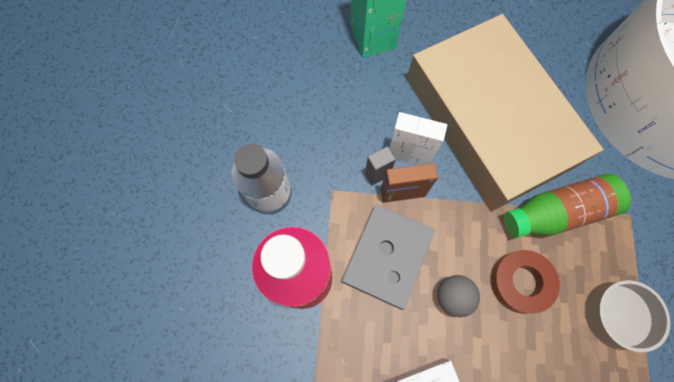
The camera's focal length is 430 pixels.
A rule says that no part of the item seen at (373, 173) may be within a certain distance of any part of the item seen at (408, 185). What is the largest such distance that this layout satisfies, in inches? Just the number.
0.3
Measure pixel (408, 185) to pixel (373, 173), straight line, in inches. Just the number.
1.7
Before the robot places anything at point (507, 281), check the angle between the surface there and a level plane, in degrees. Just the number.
0
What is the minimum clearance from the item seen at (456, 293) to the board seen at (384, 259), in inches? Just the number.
1.0
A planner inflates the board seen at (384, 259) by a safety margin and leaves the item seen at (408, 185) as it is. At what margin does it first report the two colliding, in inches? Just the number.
0.4
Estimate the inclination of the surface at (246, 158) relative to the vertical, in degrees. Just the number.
90
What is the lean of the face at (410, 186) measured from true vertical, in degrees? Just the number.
0
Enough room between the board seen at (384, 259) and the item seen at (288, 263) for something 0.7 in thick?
no
